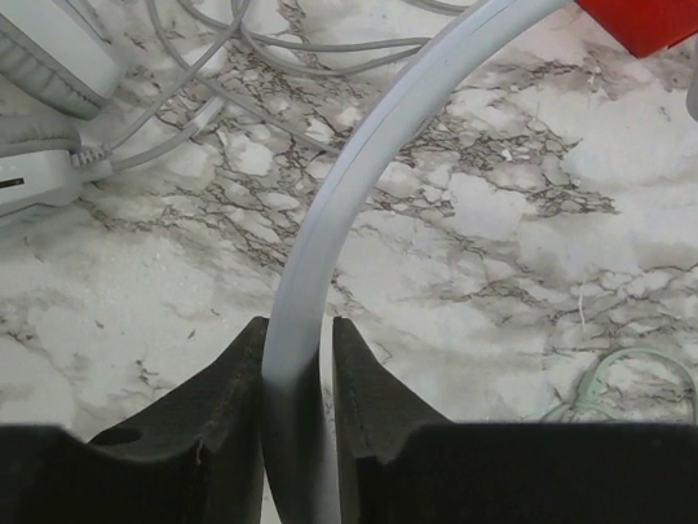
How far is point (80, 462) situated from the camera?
0.038 m

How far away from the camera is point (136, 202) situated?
1.124 ft

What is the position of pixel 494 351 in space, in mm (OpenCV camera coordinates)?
(98, 60, 382)

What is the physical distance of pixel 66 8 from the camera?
0.270 m

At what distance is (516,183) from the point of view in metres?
0.390

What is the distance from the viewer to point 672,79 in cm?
41.5

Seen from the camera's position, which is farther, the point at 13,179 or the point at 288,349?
the point at 13,179

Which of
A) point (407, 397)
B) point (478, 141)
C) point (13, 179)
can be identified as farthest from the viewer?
point (478, 141)

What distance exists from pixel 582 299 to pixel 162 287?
0.284 m

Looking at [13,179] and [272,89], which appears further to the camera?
[272,89]

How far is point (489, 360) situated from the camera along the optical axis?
38.1 cm

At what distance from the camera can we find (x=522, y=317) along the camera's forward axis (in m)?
0.387

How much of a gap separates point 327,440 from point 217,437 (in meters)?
0.046

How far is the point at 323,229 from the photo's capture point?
0.343ft

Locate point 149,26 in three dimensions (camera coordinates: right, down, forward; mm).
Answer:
(-127, -149, 348)

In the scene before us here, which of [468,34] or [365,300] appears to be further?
[365,300]

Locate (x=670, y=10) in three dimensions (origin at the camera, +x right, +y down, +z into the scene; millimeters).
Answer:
(204, -159, 357)

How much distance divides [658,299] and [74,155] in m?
0.391

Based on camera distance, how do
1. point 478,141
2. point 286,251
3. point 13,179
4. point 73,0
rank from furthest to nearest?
point 478,141
point 286,251
point 73,0
point 13,179

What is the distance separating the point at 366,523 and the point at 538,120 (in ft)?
1.265

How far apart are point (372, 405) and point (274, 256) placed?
0.277 m

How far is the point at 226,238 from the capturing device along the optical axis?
0.352 m

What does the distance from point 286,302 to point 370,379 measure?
2.2 centimetres
